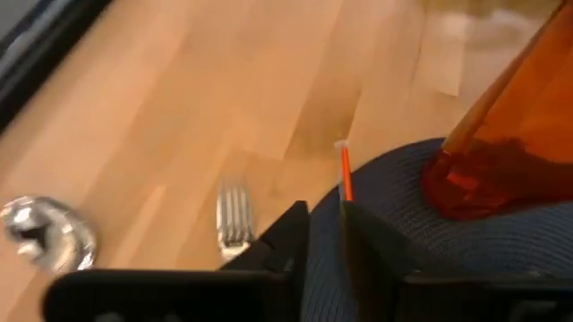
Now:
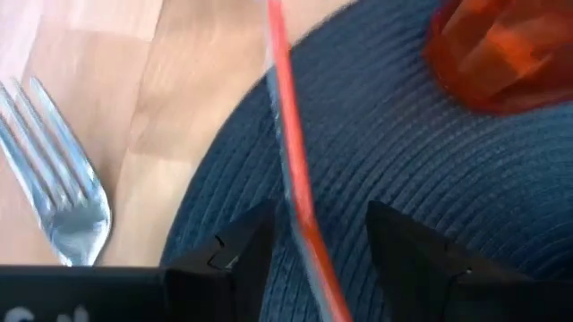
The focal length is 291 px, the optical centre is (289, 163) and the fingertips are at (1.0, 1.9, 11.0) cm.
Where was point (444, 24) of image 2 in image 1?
[429, 170]
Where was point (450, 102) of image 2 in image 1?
[432, 210]
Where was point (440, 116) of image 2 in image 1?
[427, 217]
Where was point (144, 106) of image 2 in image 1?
[274, 193]
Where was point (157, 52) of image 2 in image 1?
[284, 167]
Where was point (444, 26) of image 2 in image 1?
[429, 171]
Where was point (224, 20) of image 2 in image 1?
[318, 155]
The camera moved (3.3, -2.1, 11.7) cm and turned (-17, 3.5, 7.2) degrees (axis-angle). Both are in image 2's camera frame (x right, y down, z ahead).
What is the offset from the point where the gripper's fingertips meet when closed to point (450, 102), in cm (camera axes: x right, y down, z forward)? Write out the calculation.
Match in image 1: (432, 210)
Lens distortion: small
Corrected for the turn = (432, 210) rotated by (17, -3.5, -7.2) degrees = (410, 106)
Parallax in x = 410 - 450 = -40 px
Pixels from centre = 410 - 289 = 121 px
Depth = (focal length × move right - pixels from centre × move ahead) / parallax = (291 × 3.3 - 121 × 11.7) / (-40) = (960.3 - 1415.7) / (-40) = -455.4 / (-40) = 11.4 cm
Right of the camera ≈ 6.4 cm
Down from the camera ≈ -2.5 cm
Offset = (right, down, depth) - fingertips = (6.4, -2.5, 11.4) - (1.0, 1.9, 11.0) = (5.4, -4.4, 0.4) cm
If I closed now, would that point be between the fingertips? no
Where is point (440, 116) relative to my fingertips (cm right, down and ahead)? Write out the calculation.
Match in image 1: (427, 217)
Lens distortion: small
Corrected for the turn = (427, 217) rotated by (17, -3.5, -7.2) degrees = (406, 114)
Parallax in x = 406 - 440 = -34 px
Pixels from centre = 406 - 289 = 117 px
Depth = (focal length × move right - pixels from centre × move ahead) / parallax = (291 × 3.3 - 117 × 11.7) / (-34) = (960.3 - 1368.9) / (-34) = -408.6 / (-34) = 12.0 cm
Right of the camera = (x - centre x) × depth / focal length = (440 - 289) × 12.0 / 291 = 6.2 cm
Down from the camera = (y - centre y) × depth / focal length = (116 - 163) × 12.0 / 291 = -1.9 cm
Offset = (right, down, depth) - fingertips = (6.2, -1.9, 12.0) - (1.0, 1.9, 11.0) = (5.2, -3.8, 1.0) cm
If I closed now, would that point be between the fingertips? no
